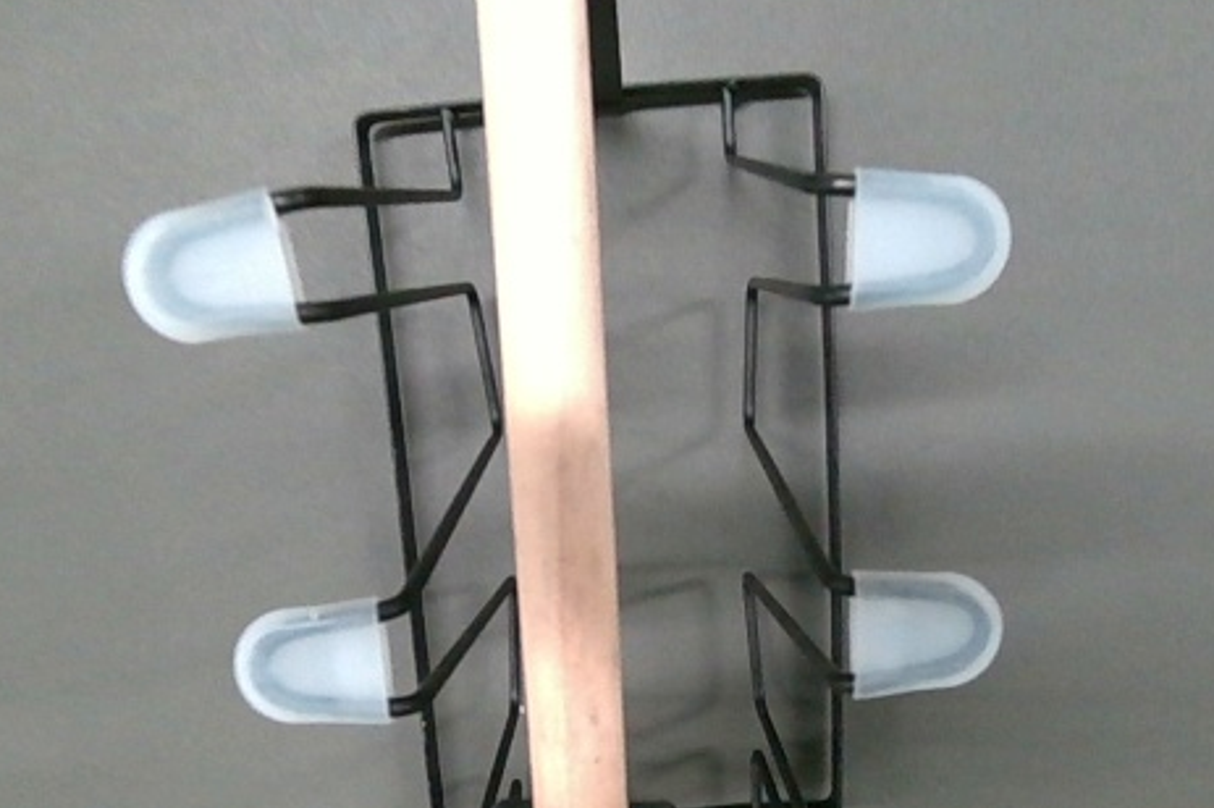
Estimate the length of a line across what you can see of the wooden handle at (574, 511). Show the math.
Actual size ≈ 1.3 cm
Edges: (512, 515), (611, 509)
Size in pixels = √((611 - 512)² + (515 - 509)²) = 99 px
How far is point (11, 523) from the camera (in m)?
0.31
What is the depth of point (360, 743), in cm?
32.8
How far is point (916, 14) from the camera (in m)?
0.28
